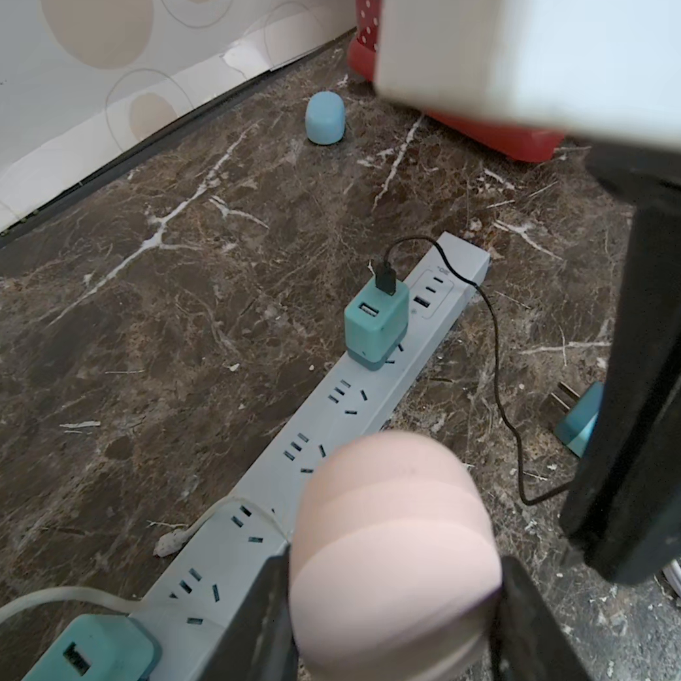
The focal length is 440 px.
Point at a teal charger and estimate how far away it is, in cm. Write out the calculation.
Location: (377, 315)
Opposite edges: (350, 356), (403, 283)
Apparent size = sqrt((403 - 350)^2 + (356 - 283)^2) = 90 px
Actual size ≈ 5.6 cm
Depth = focal length * actual size / apparent size = 440 * 5.6 / 90 = 27.4 cm
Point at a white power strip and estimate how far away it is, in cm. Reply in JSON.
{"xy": [194, 598], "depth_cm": 22.0}
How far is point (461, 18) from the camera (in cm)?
3.6
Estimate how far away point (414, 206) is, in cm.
42.4
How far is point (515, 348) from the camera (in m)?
0.34
